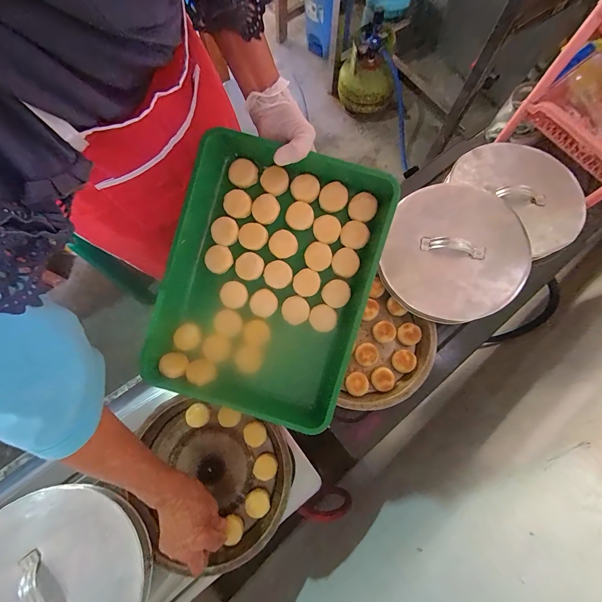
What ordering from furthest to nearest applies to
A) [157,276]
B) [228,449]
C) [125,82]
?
[157,276]
[228,449]
[125,82]

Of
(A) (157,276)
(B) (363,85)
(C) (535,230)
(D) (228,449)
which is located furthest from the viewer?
(B) (363,85)

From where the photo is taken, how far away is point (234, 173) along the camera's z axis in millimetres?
426

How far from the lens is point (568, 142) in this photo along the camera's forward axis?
0.67 metres

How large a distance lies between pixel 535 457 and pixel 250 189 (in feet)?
1.94

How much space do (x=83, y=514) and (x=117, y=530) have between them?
0.188 ft

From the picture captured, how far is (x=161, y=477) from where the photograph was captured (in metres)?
0.39

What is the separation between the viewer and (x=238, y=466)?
506 millimetres

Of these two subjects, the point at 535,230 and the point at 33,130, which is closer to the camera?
the point at 33,130

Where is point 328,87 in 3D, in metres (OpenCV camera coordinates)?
(0.134, -1.058, 1.484)

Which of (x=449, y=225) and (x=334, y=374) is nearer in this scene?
(x=334, y=374)

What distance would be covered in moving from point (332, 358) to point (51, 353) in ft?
1.03

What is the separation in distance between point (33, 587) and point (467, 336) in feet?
3.44

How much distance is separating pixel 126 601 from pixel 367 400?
0.43m

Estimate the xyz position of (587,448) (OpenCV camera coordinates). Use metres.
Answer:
(0.375, 0.194, 0.391)

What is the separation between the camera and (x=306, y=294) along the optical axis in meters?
0.43

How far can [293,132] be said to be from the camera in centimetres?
38.2

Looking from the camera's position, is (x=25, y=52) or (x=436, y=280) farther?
(x=436, y=280)

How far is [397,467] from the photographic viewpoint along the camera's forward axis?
0.72 meters

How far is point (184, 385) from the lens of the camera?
41.9cm

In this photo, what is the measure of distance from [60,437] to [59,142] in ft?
0.86

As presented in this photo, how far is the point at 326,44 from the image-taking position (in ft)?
4.49

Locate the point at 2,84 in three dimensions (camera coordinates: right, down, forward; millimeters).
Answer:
(-170, -123, 171)
